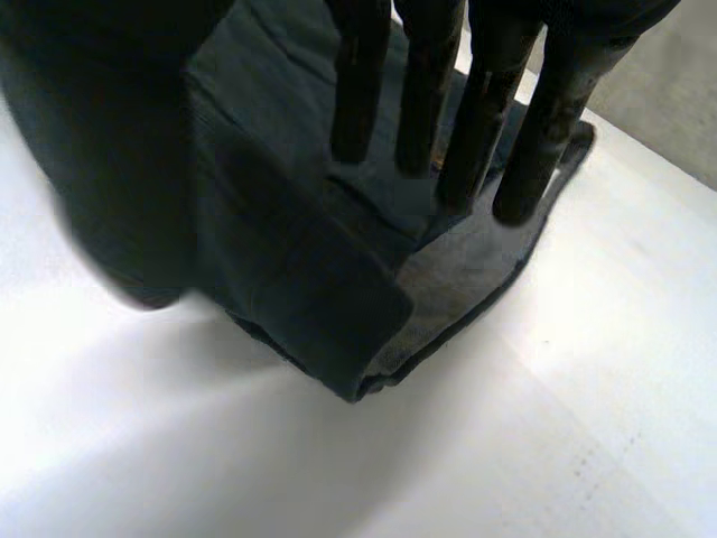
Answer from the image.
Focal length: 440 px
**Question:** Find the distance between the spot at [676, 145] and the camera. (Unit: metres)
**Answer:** 0.574 m

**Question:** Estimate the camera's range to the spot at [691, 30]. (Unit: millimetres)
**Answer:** 538 mm

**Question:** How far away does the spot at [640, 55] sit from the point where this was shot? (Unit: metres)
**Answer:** 0.581 m

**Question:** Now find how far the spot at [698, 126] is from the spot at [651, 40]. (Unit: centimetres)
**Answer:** 12.7 cm

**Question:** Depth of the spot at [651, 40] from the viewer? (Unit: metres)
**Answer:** 0.569 m

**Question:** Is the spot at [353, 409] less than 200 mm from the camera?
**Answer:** Yep

